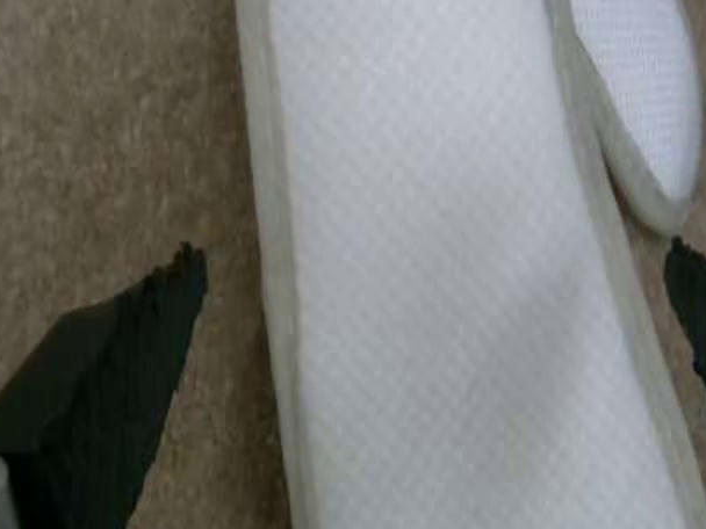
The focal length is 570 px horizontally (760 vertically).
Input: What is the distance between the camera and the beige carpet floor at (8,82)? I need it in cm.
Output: It's 14.4 centimeters away.
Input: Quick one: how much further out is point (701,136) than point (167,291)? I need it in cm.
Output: By about 13.8 centimeters.
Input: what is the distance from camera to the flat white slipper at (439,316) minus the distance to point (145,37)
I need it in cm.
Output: Around -2.6 centimeters, I think.
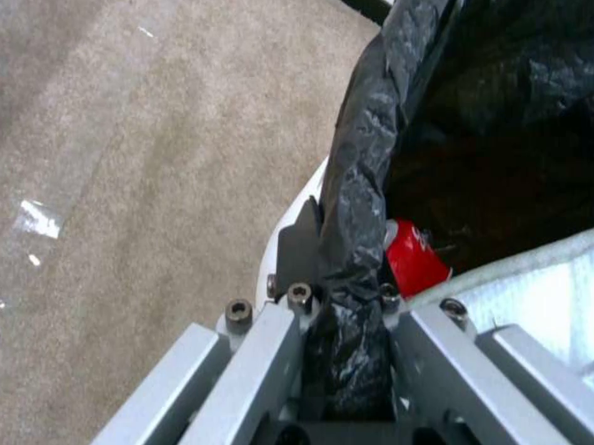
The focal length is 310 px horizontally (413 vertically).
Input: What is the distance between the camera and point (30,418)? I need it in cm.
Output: It's 31.9 centimeters away.
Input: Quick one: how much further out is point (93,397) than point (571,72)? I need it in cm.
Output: By about 17.2 centimeters.
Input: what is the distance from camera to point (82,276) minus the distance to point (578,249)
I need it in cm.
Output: Around 23.4 centimeters, I think.
